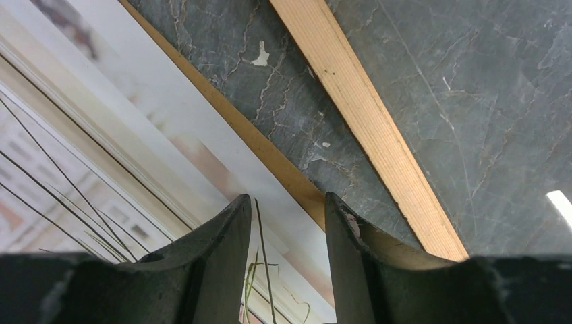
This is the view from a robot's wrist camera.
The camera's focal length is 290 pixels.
The distance from the camera to pixel <241, 15> is 126 mm.
The depth gap between pixel <98, 21> and the farther pixel <447, 220> is 33 mm.
Looking through the camera, pixel <552, 278> is about 32 mm away.
The z-distance from the camera to pixel <500, 32> is 130 mm.
The distance of pixel <447, 220> from pixel <500, 32> is about 94 mm.
